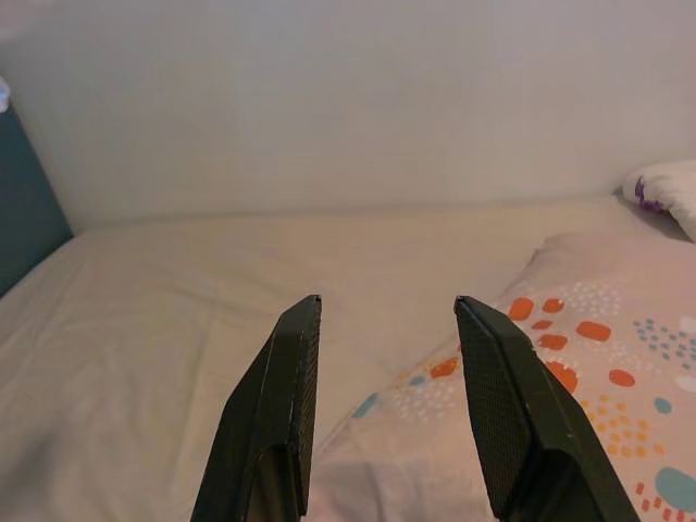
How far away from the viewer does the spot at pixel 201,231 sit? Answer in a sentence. Looking through the camera, the spot at pixel 201,231 is about 93.2 centimetres away.
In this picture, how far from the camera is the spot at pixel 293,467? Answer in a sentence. Seen from the camera, the spot at pixel 293,467 lies at a depth of 7.1 centimetres.
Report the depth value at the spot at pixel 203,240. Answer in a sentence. The spot at pixel 203,240 is at a depth of 90.1 centimetres.
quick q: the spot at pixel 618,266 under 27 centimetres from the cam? no
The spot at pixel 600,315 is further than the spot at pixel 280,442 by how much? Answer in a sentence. The difference in camera distance, the spot at pixel 600,315 minus the spot at pixel 280,442, is 39.0 centimetres.
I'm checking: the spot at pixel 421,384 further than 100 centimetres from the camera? no
